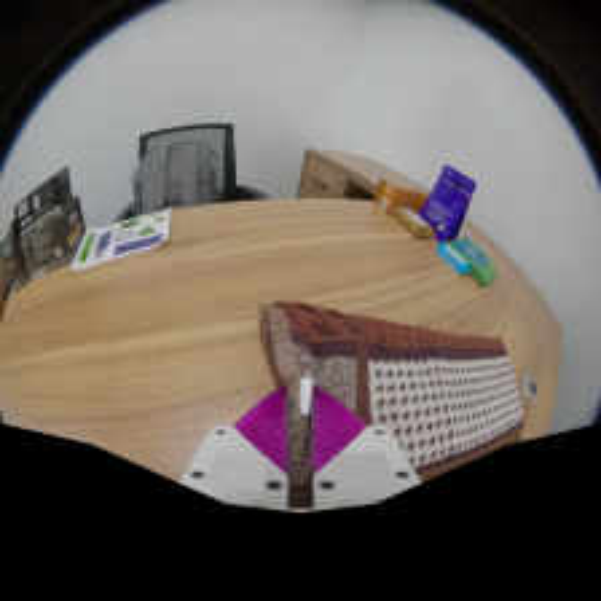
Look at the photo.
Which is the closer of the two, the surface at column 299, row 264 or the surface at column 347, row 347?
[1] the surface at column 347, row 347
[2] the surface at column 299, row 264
1
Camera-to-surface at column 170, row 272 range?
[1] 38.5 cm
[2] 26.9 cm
2
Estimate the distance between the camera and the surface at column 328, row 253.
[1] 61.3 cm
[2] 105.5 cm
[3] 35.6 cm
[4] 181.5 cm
3
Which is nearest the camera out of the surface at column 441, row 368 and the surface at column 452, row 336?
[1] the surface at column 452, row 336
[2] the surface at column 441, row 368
2
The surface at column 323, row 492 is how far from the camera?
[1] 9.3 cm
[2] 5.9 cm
2
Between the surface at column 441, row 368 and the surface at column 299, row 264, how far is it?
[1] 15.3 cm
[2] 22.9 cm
2
